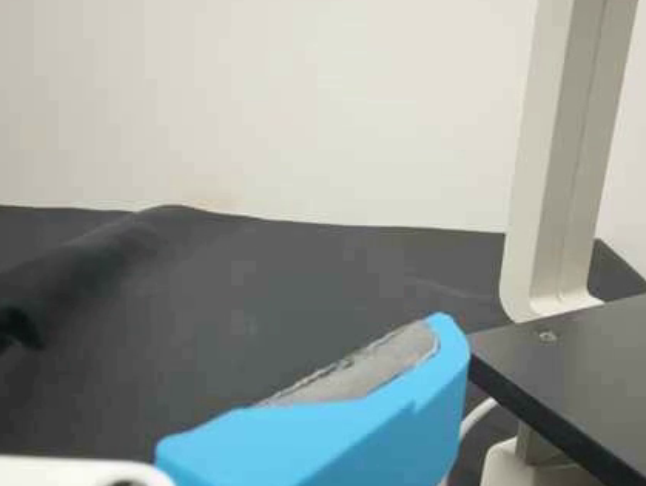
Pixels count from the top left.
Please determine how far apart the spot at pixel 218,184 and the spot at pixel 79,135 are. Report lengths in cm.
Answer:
approximately 22.7 cm
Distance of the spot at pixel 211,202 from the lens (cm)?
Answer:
approximately 109.0 cm
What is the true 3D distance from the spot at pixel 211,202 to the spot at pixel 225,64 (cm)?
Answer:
approximately 21.8 cm
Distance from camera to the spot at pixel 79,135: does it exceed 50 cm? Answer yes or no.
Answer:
yes
